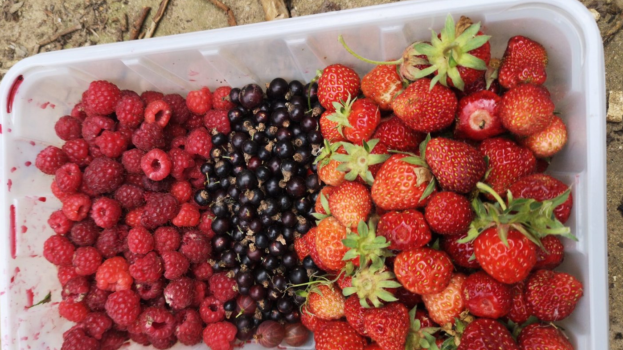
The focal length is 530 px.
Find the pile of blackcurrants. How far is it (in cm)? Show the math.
Position in the image: (264, 198)
Endpoints: (251, 337), (272, 80)
Span in pixels = √((272 - 251)² + (337 - 80)²) = 258 px
Real span ≈ 13.0 cm
Depth = focal length · real span / span in pixels = 530 · 13.0 / 258 = 26.7 cm
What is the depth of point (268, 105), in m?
0.272
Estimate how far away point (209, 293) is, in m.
0.286
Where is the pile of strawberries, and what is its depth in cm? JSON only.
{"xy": [440, 218], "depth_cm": 20.8}
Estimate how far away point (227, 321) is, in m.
0.282
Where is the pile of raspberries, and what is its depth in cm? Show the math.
Position in the image: (135, 221)
Endpoints: (131, 91), (140, 343)
Span in pixels = √((140 - 131)² + (343 - 91)²) = 252 px
Real span ≈ 13.1 cm
Depth = focal length · real span / span in pixels = 530 · 13.1 / 252 = 27.6 cm
